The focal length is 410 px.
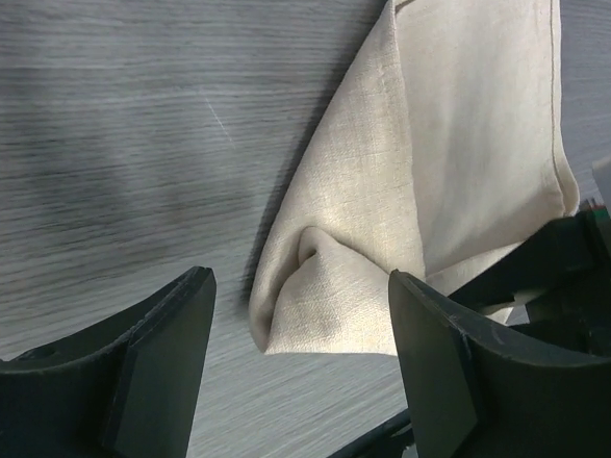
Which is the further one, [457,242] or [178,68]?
[457,242]

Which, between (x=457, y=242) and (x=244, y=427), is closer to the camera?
(x=244, y=427)

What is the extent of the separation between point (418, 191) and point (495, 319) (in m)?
0.090

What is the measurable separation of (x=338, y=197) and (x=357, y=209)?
13mm

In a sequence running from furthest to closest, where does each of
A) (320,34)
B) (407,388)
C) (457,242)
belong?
(457,242) > (320,34) > (407,388)

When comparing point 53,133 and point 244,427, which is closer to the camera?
point 53,133

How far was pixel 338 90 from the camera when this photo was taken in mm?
178

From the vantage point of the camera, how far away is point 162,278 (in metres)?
0.166

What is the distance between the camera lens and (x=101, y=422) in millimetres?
68

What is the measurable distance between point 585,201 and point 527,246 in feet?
0.789

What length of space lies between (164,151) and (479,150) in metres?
0.196

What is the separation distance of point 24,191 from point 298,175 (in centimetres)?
10.0

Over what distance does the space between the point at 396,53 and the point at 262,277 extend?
4.63 inches

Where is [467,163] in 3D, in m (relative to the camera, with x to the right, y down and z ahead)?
(0.102, -0.041, 0.256)

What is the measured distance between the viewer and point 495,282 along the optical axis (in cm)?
19.8

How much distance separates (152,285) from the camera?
0.538 feet

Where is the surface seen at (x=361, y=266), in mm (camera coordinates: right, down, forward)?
(26, 18, 189)

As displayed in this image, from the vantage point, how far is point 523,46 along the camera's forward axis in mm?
254

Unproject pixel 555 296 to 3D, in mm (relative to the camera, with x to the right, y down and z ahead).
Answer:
(116, 31, 187)

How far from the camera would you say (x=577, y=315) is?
0.156 m

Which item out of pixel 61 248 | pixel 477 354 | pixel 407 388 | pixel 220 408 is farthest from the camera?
pixel 220 408

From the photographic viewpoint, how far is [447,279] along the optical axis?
263 millimetres

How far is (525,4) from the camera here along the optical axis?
24.4 centimetres
